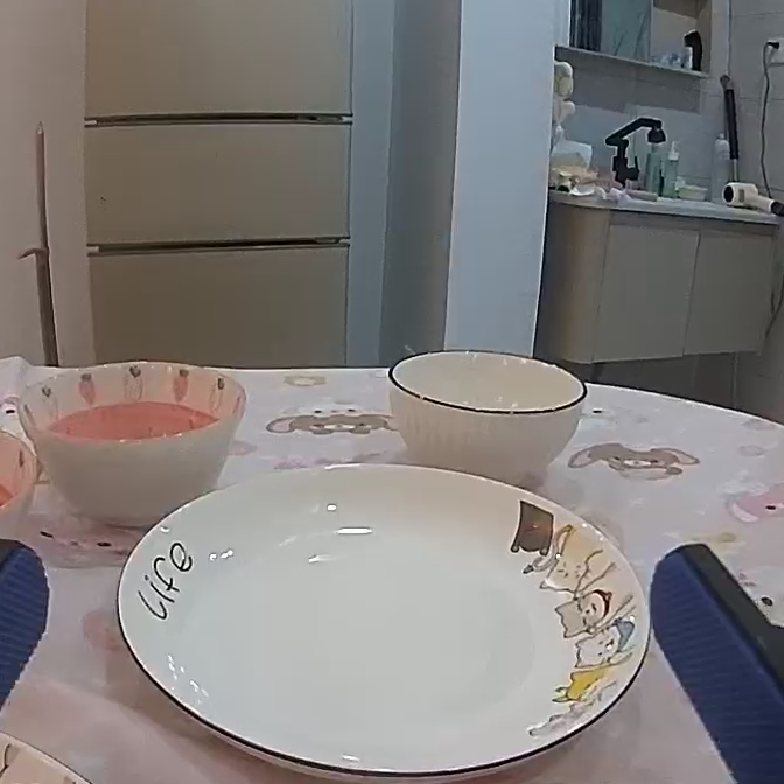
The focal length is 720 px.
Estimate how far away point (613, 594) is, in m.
0.263
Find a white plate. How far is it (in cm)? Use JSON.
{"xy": [349, 621], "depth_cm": 27.6}
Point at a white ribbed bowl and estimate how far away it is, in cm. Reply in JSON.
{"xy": [498, 415], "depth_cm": 36.2}
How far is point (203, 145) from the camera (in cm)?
130.7
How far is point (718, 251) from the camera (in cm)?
174.9
